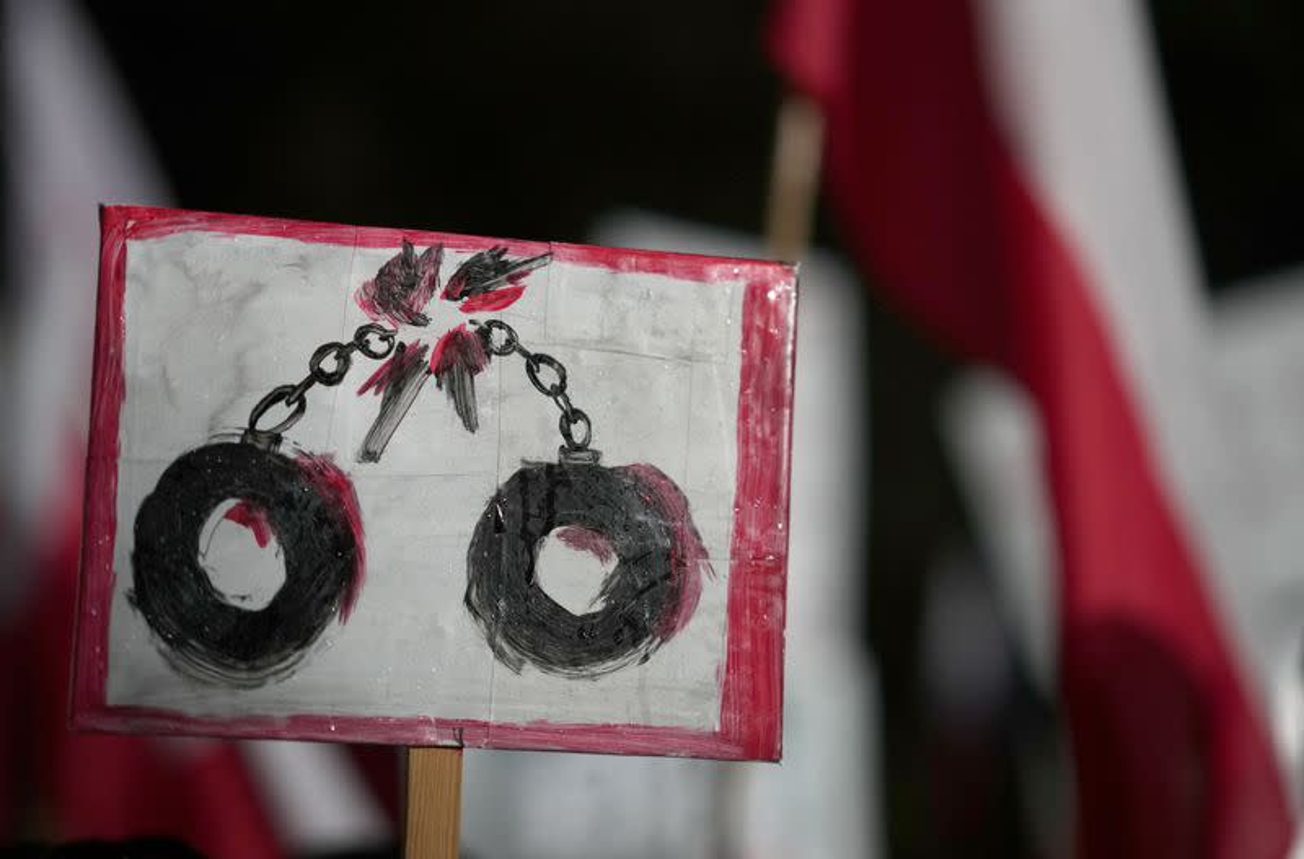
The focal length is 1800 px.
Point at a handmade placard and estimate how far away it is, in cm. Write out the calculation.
Location: (436, 491)
Opposite edges: (88, 462), (783, 520)
Size in pixels = sqrt((783 - 88)**2 + (520 - 462)**2) = 697 px
True size ~ 58.0 cm
Distance = focal length * true size / size in pixels = 1800 * 58.0 / 697 = 149.8 cm
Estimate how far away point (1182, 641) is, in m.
1.96
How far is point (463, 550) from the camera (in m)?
1.49
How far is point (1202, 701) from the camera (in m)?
1.94
